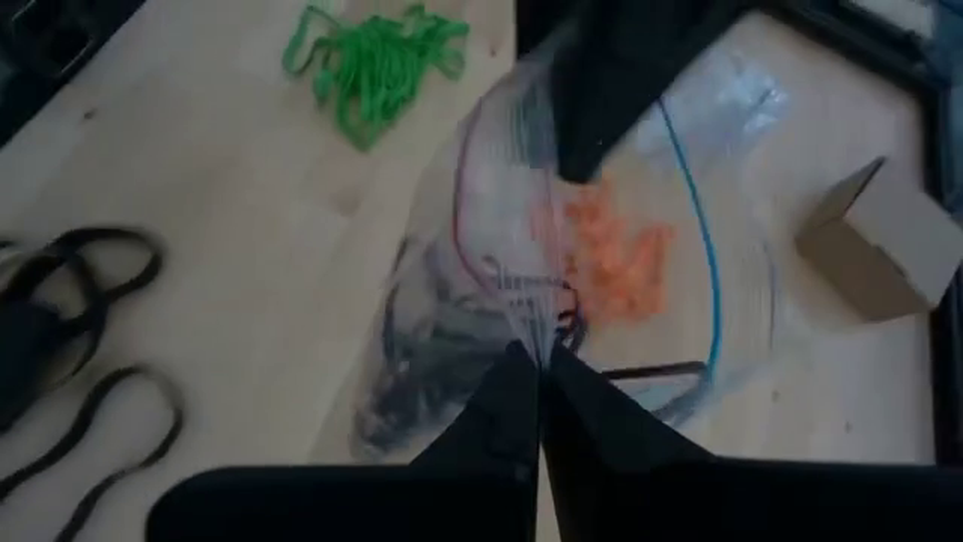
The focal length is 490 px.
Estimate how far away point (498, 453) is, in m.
0.058
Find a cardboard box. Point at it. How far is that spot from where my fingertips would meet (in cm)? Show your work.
Where the fingertips would meet: at (532, 355), depth ≈ 10.9 cm
Cardboard box: at (877, 240), depth ≈ 39.7 cm
Forward = object depth − fingertip depth = 39.7 − 10.9 = 28.8 cm
Right of the fingertips ≈ 31.2 cm
Down from the fingertips ≈ -4.5 cm
Total distance = √(forward² + right² + down²) = √(28.8² + 31.2² + (-4.5)²) = 42.7 cm
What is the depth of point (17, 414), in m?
0.242
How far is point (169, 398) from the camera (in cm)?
27.1
